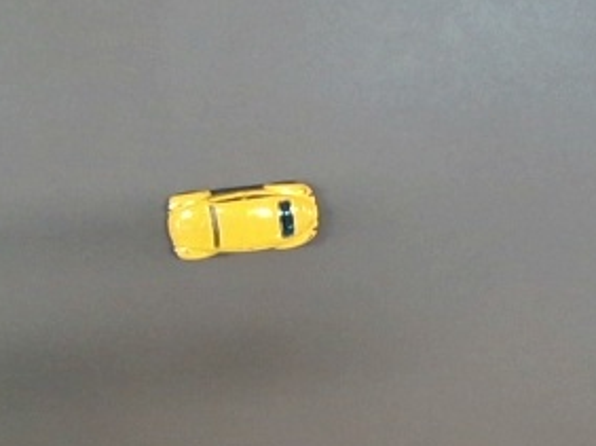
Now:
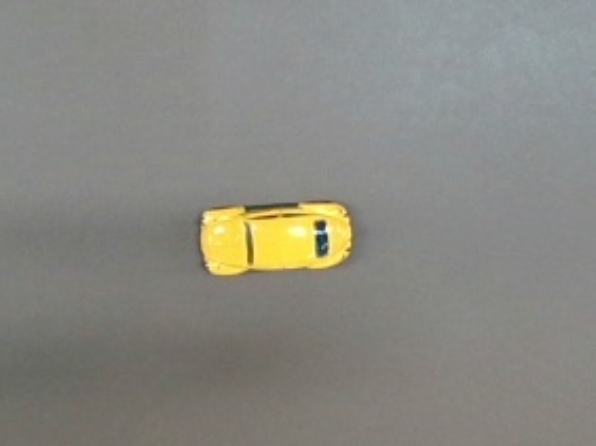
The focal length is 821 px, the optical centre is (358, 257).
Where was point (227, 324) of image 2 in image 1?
[199, 308]
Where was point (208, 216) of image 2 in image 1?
[174, 202]
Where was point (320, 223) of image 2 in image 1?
[284, 203]
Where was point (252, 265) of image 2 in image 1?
[219, 248]
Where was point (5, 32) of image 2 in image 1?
out of view
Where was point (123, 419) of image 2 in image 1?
[102, 407]
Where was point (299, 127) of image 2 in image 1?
[260, 109]
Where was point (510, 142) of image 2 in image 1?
[472, 114]
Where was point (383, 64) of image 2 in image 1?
[341, 42]
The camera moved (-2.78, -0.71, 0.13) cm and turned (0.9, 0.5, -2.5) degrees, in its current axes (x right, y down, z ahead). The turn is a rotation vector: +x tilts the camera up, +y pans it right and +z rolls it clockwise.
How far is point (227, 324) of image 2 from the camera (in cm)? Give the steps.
Match in image 1: (199, 308)
Lens distortion: small
Without the rotation = (199, 308) rotated by (-0.9, -0.5, 2.5) degrees = (189, 314)
Disparity in x = 189 - 227 = -38 px
Pixels from centre = 189 - 358 = -169 px
Depth = (focal length × move right - pixels from centre × move ahead) / disparity = (821 × (-2.78) - (-169) × 0.13) / (-38) = (-2282.38 - (-21.97)) / (-38) = -2260.41 / (-38) = 59.5 cm
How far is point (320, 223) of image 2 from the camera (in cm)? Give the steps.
Match in image 1: (284, 203)
Lens distortion: small
Without the rotation = (284, 203) rotated by (-0.9, -0.5, 2.5) degrees = (279, 213)
Disparity in x = 279 - 320 = -41 px
Pixels from centre = 279 - 358 = -79 px
Depth = (focal length × move right - pixels from centre × move ahead) / disparity = (821 × (-2.78) - (-79) × 0.13) / (-41) = (-2282.38 - (-10.27)) / (-41) = -2272.11 / (-41) = 55.4 cm
